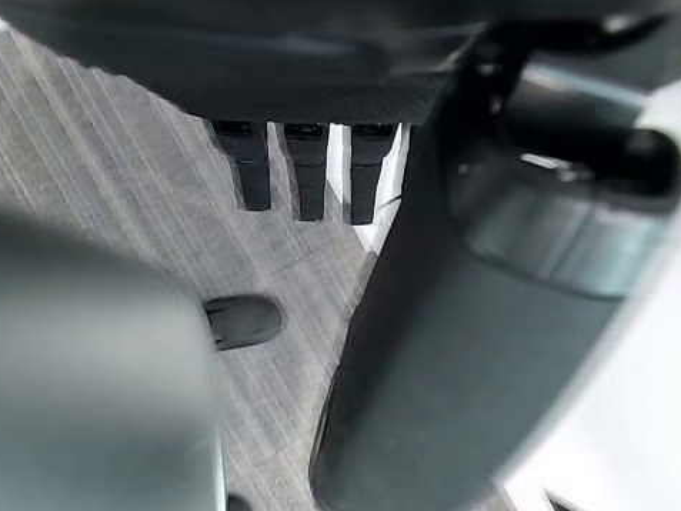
What's the distance to pixel [303, 150] from the camera position? Roughly is fine. Answer: ~125 mm.
how far past pixel [162, 467] is pixel [253, 454], depth-wise
Roughly is fine. Answer: ~487 mm.
How far off is pixel [303, 150] from pixel [69, 4]? Roughly is fine. Answer: ~78 mm.
For this image, is the camera closer to pixel [326, 236] or not, when compared with pixel [69, 4]? Answer: Nope.
Estimate how far from the lens pixel [203, 160] is. Roughly is fine. Answer: ~594 mm.
Depth estimate for pixel [664, 274], please. Roughly is fine. Answer: ~251 mm.
What is the distance between pixel [326, 236] and pixel [162, 467], measured point to point? Roughly is fine. Answer: ~552 mm.
